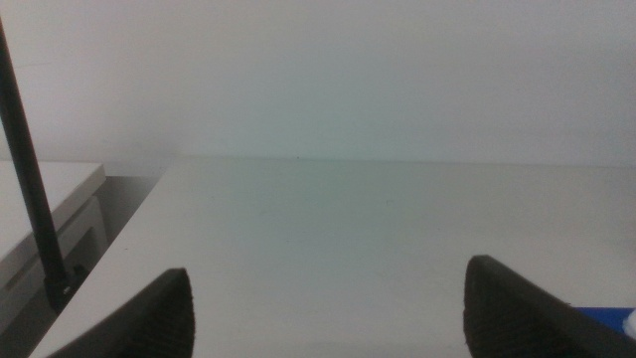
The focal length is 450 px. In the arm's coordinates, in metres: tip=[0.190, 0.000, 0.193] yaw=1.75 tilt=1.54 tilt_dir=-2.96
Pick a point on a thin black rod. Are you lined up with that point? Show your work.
Thin black rod: pixel (30, 189)
Spot straight below the gripper: below the image
Error right in the image ≈ -0.275 m
Error up in the image ≈ 0.297 m
Image right, in the arm's axes = (cos(yaw), sin(yaw)) = (cos(1.75), sin(1.75)) = (-0.178, 0.984)
Image up, in the arm's axes = (-sin(yaw), cos(yaw)) = (-0.984, -0.178)
Move = error right × image right + error up × image up = -0.275 × (-0.178, 0.984) + 0.297 × (-0.984, -0.178) = (-0.243, -0.323) m
Goal = tip + move = (0.190, 0.000) + (-0.243, -0.323) = (-0.053, -0.323) m
Distance to move = √((-0.243)² + (-0.323)²) = 0.404 m
Lined up (within 0.02 m)? 0.404 ≥ 0.02, so no
